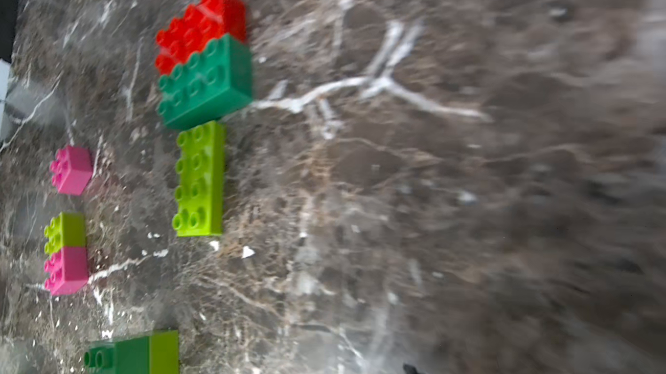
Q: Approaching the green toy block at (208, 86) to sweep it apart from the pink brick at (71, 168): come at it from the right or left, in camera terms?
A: Left
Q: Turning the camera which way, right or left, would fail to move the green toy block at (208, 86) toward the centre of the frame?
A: Right
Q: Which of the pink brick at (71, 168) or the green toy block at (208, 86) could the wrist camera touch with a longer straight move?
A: The pink brick
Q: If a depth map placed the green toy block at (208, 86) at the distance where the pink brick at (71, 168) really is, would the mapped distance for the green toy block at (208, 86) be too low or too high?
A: Too high
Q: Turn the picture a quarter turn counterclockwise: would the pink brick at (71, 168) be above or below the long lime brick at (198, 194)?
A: Below
